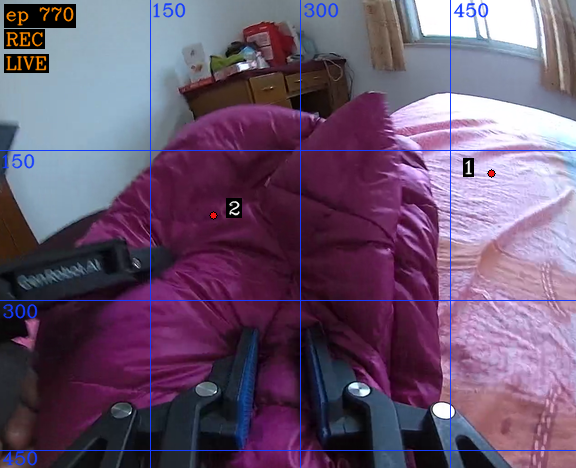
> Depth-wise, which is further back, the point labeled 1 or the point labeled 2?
point labeled 1
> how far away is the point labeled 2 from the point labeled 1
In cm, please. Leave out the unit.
30.3
